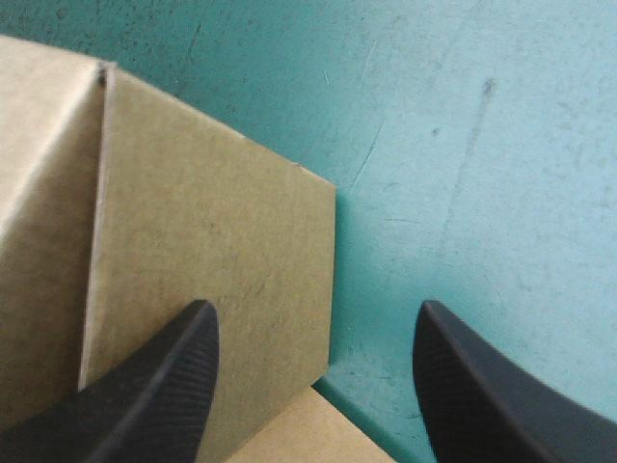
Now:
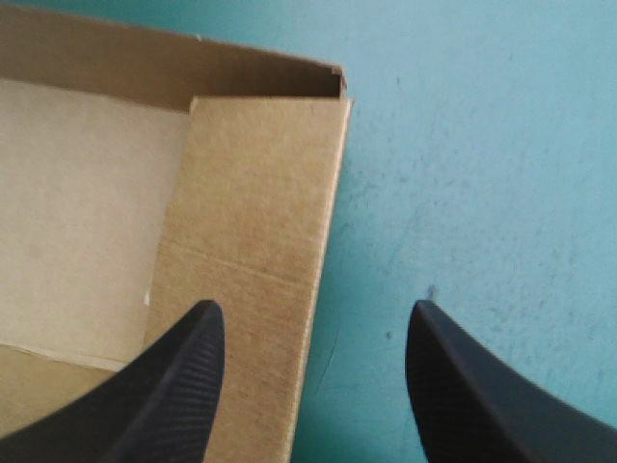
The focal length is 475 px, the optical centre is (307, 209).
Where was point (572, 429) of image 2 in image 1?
on the gripper
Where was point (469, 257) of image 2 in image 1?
[538, 47]
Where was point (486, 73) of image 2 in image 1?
out of view
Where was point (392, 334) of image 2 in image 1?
[440, 130]
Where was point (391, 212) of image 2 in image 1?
[450, 3]
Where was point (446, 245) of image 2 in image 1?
[512, 35]
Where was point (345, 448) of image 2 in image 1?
[376, 245]
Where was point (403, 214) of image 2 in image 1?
[464, 4]
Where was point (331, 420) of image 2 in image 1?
[363, 216]
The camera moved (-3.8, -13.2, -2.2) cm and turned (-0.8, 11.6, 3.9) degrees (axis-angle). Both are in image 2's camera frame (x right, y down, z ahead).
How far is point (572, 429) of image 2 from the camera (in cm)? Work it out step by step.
In image 1: it moves with the camera, so can't triangulate
Depth ≈ 6.7 cm
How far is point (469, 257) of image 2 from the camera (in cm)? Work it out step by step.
In image 1: (538, 47)
Lens distortion: small
Corrected for the turn = (538, 47) rotated by (0.8, -11.6, -3.9) degrees = (419, 40)
Parallax in y = 40 − 257 = -217 px
Pixels from centre = 40 − 209 = -169 px
Depth = (focal length × move down − pixels from centre × move ahead) / parallax = (475 × (-13.2) − (-169) × (-2.2)) / (-217) = (-6270 − 371.8) / (-217) = -6641.8 / (-217) = 30.6 cm
